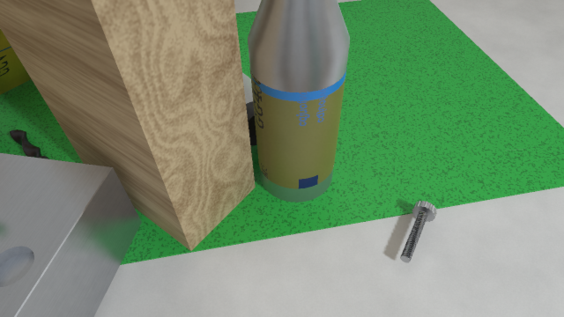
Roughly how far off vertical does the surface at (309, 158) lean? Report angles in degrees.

0

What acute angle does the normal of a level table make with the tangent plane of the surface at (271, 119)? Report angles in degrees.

0

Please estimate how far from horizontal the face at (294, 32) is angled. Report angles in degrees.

67

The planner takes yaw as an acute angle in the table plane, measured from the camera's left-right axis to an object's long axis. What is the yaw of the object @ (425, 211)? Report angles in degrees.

59

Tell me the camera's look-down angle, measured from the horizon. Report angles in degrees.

47

